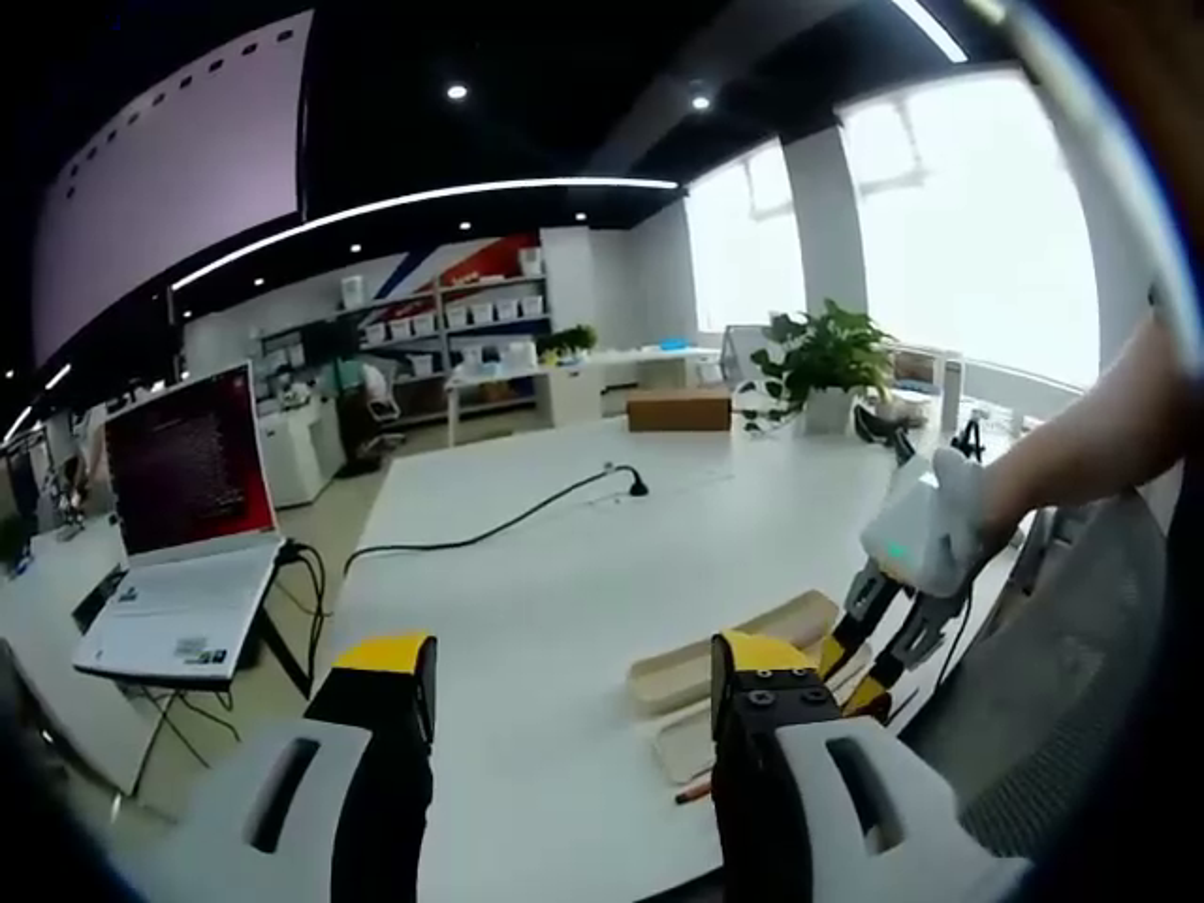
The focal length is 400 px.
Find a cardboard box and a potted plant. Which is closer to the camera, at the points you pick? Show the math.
Cardboard box: pixel (659, 409), depth ≈ 112.0 cm
Potted plant: pixel (834, 358), depth ≈ 90.9 cm
Compare the depths: 90.9 < 112.0
Closer to the camera: potted plant
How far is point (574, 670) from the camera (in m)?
0.360
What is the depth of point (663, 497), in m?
0.725
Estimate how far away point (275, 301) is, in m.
4.259
